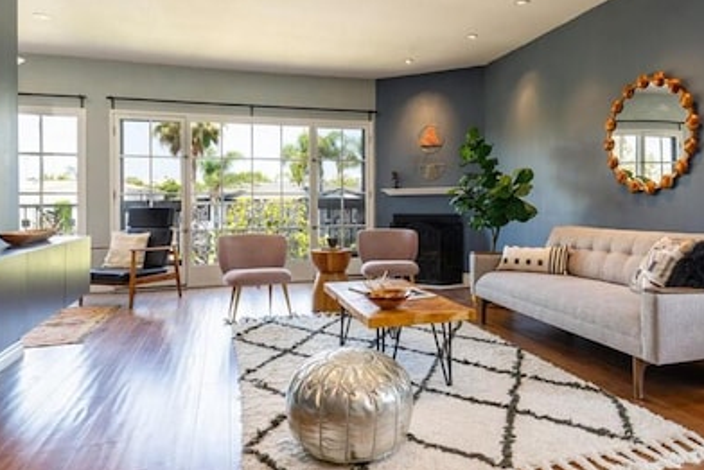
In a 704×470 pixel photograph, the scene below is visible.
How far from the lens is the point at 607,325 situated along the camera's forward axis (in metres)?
2.89

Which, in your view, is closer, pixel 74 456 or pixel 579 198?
pixel 74 456

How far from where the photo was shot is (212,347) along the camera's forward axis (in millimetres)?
3853

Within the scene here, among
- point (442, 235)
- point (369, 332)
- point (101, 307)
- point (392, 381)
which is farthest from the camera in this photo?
point (442, 235)

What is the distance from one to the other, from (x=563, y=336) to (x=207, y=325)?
2790mm

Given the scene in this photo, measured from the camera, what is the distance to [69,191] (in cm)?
633

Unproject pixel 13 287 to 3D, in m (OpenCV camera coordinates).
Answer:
(-1.56, 0.24, 2.70)

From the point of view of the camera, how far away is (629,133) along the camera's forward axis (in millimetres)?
4036

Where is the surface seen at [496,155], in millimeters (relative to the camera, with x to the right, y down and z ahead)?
(1752, -967, 6267)

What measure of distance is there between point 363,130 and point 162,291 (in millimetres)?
3118

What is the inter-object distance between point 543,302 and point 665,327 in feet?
3.28

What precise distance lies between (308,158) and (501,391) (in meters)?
4.69

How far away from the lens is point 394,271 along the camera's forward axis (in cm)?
525

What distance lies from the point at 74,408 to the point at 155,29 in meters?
3.71

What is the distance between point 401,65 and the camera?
641 centimetres

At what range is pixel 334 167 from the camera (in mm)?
7029

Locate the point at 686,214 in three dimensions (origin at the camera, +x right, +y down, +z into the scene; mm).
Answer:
(2368, -145, 3565)

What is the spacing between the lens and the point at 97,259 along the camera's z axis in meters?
6.41

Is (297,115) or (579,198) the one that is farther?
(297,115)

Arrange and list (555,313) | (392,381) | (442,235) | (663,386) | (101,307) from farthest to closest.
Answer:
(442,235)
(101,307)
(555,313)
(663,386)
(392,381)

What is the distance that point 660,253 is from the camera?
2.98 meters

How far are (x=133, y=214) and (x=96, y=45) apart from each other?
181cm
